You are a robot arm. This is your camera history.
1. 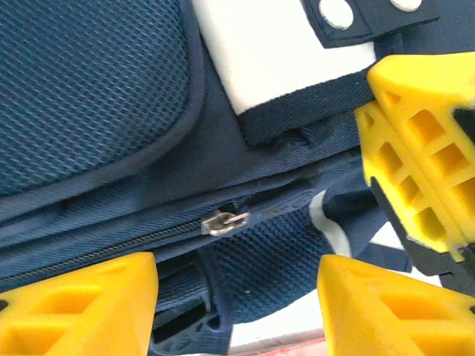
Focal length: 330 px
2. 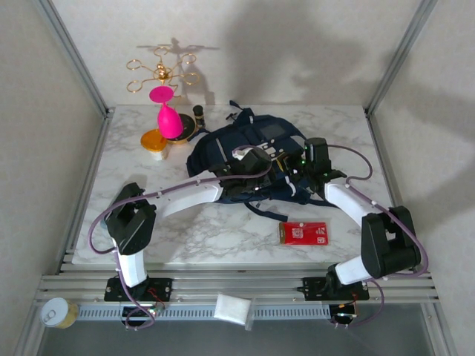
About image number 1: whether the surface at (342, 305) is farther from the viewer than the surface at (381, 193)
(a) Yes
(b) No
(b) No
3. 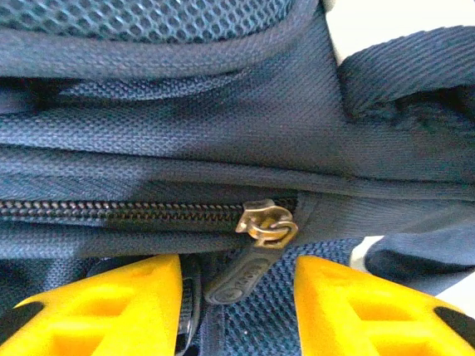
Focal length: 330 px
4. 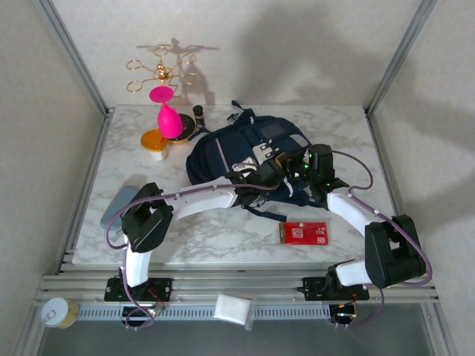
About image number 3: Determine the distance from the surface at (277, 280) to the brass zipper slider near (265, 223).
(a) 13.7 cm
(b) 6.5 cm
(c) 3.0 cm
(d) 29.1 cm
(c) 3.0 cm
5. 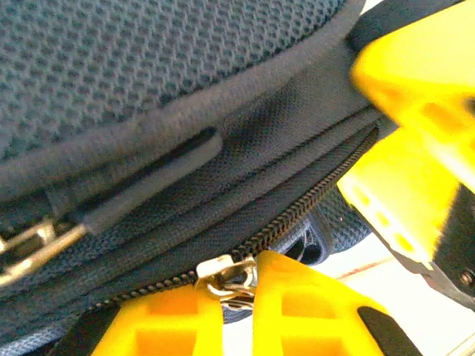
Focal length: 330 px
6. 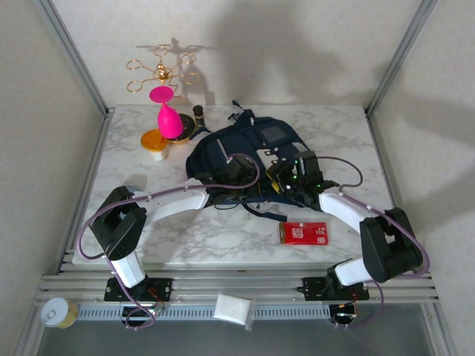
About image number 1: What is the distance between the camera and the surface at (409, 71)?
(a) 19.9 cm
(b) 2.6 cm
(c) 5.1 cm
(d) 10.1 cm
(d) 10.1 cm
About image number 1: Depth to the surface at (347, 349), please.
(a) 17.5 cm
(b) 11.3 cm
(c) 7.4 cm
(c) 7.4 cm
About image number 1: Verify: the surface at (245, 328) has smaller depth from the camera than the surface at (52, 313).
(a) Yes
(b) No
(b) No
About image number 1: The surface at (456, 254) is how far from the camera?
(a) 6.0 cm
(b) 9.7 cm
(b) 9.7 cm
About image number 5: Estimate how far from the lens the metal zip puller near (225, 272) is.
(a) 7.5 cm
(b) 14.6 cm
(a) 7.5 cm
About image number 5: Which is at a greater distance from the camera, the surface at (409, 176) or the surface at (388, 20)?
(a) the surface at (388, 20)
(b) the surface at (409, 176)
(b) the surface at (409, 176)
